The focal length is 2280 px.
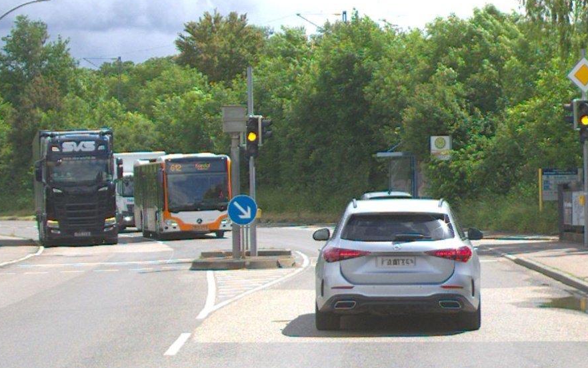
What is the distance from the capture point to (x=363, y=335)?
24.5 metres

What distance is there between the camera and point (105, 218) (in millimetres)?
77971

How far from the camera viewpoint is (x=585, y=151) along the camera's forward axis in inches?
2997

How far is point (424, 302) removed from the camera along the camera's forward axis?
23.6 m

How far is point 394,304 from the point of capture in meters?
23.6

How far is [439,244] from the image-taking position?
2375 cm

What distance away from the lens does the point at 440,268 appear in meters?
23.7

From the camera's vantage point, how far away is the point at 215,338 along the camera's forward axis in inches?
955
